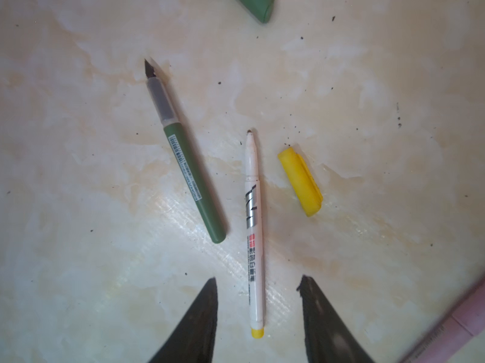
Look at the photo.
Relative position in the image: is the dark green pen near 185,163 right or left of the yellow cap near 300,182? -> left
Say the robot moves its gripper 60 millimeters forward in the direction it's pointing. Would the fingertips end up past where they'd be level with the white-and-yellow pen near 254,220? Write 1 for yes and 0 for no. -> 1
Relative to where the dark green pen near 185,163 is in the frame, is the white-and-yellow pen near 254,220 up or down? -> down
